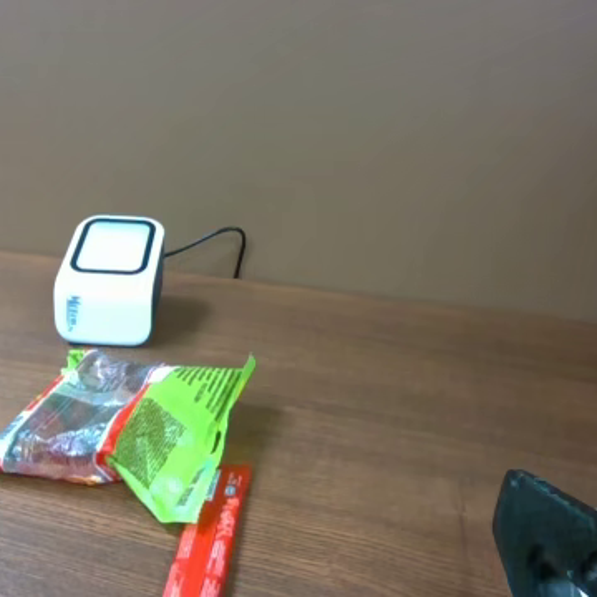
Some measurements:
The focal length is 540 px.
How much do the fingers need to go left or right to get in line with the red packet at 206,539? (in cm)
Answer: 1.8 to the left
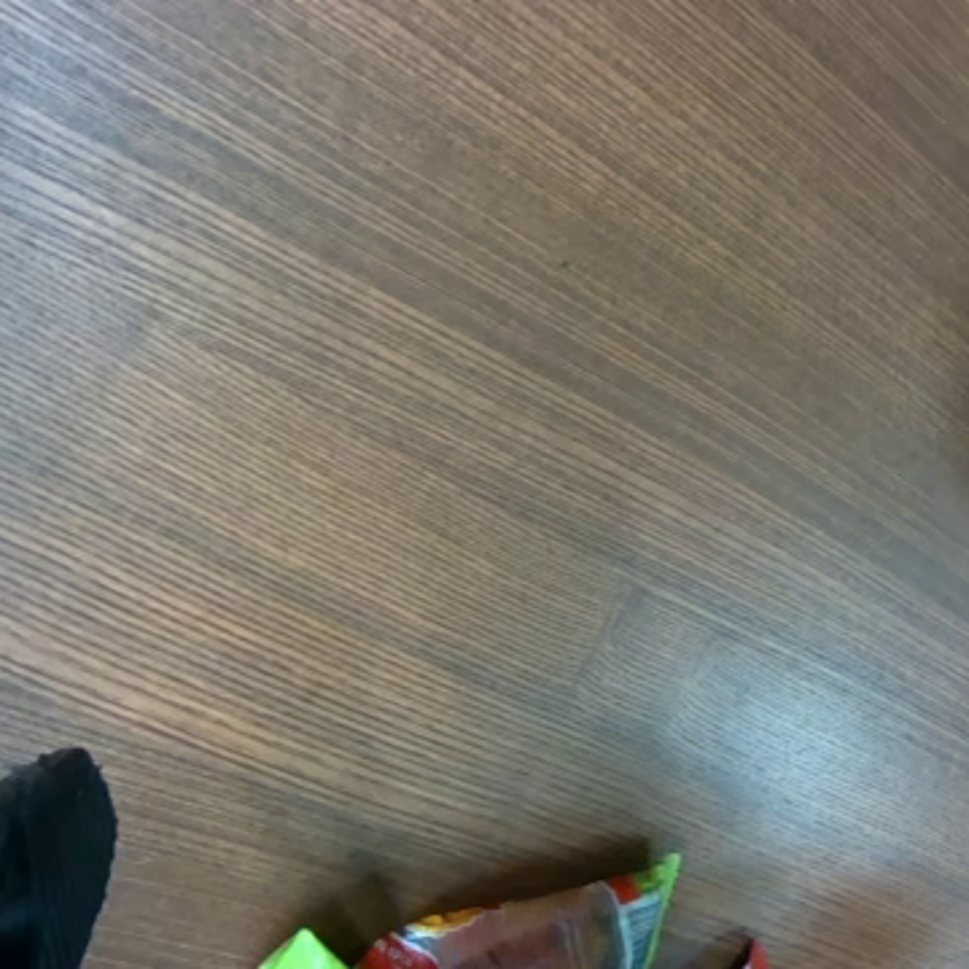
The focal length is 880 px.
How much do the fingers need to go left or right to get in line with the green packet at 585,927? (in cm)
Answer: 1.2 to the right
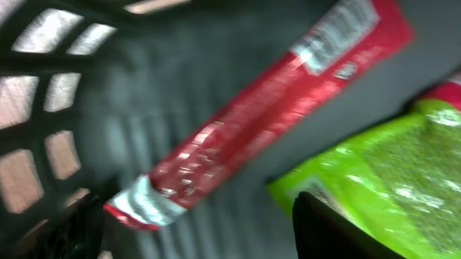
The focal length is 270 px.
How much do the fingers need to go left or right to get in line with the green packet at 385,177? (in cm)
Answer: 8.0 to the right
